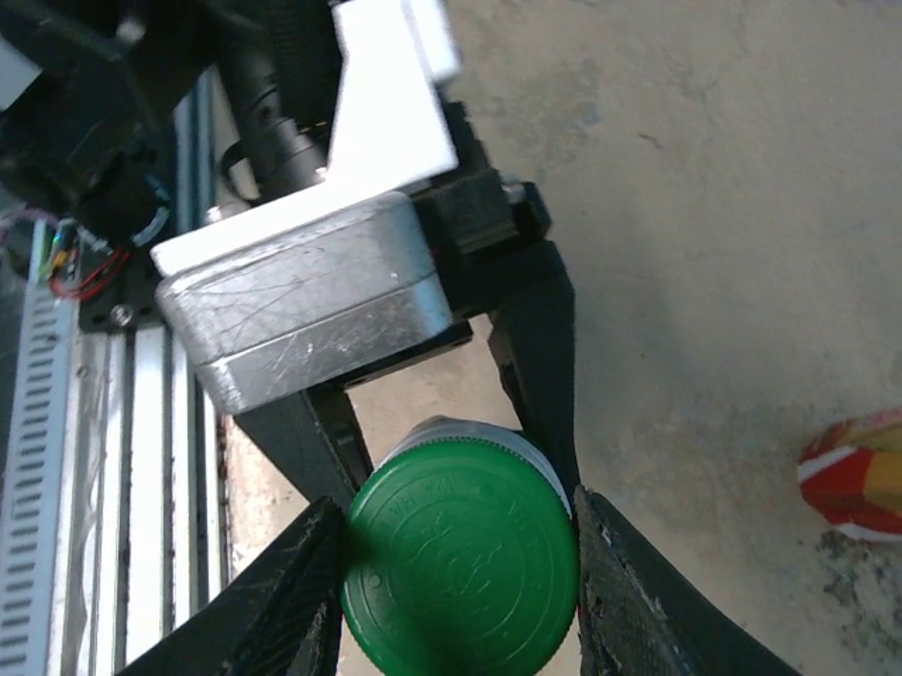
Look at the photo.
> If both were the same real size, which would look smaller in the photo: the green cap near (461, 580) or the metal rail near (114, 521)?
Options: the metal rail | the green cap
the metal rail
> If a sonar at the camera pinged, whose echo would come back last, the metal rail near (114, 521) or the green cap near (461, 580)?
Options: the green cap | the metal rail
the metal rail
> Pushing the green cap near (461, 580) away from the metal rail near (114, 521): left or right, camera view?
Options: left | right
right
> Between the claim that the metal rail near (114, 521) is further left than the green cap near (461, 580) and the claim that the green cap near (461, 580) is further left than the metal rail near (114, 521), which is mistaken, the first claim or the second claim?
Options: the second claim | the first claim
the second claim
